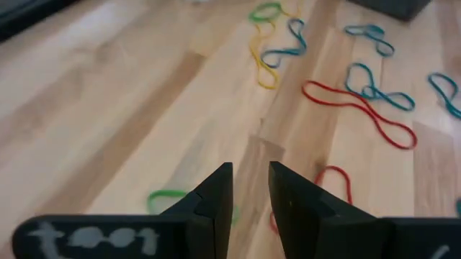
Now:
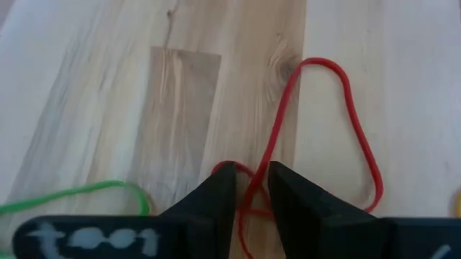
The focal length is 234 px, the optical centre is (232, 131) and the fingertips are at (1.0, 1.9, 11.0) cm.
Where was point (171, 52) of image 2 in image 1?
[260, 140]
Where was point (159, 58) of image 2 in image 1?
[253, 141]
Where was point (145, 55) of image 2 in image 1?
[246, 138]
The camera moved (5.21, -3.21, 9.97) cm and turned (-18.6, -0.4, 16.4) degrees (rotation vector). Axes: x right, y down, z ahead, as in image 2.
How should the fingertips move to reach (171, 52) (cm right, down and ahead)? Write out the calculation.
Match in image 1: (260, 140)
Lens distortion: small
With the camera's turn undone = (260, 140) rotated by (18.6, 0.4, -16.4) degrees = (253, 54)
Disparity in x = 253 - 171 = 82 px
Pixels from centre = 253 - 232 = 21 px
Depth = (focal length * move right - pixels from centre * move ahead) / disparity = (234 * 5.21 - 21 * 9.97) / 82 = (1219.14 - 209.37) / 82 = 1009.77 / 82 = 12.3 cm
Right of the camera = (x - centre x) * depth / focal length = (171 - 232) * 12.3 / 234 = -3.2 cm
Down from the camera = (y - centre y) * depth / focal length = (52 - 131) * 12.3 / 234 = -4.2 cm
From the fingertips = (right, down, depth) - fingertips = (-3.2, -4.2, 12.3) - (1.0, 1.9, 11.0) = (-4.2, -6.1, 1.3) cm
If I closed now, would that point be between the fingertips? no
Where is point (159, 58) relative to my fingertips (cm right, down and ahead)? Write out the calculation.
Match in image 1: (253, 141)
Lens distortion: small
With the camera's turn undone = (253, 141) rotated by (18.6, 0.4, -16.4) degrees = (246, 57)
Disparity in x = 246 - 159 = 87 px
Pixels from centre = 246 - 232 = 14 px
Depth = (focal length * move right - pixels from centre * move ahead) / disparity = (234 * 5.21 - 14 * 9.97) / 87 = (1219.14 - 139.58) / 87 = 1079.56 / 87 = 12.4 cm
Right of the camera = (x - centre x) * depth / focal length = (159 - 232) * 12.4 / 234 = -3.9 cm
Down from the camera = (y - centre y) * depth / focal length = (58 - 131) * 12.4 / 234 = -3.9 cm
From the fingertips = (right, down, depth) - fingertips = (-3.9, -3.9, 12.4) - (1.0, 1.9, 11.0) = (-4.9, -5.8, 1.4) cm
If I closed now, would that point be between the fingertips? no
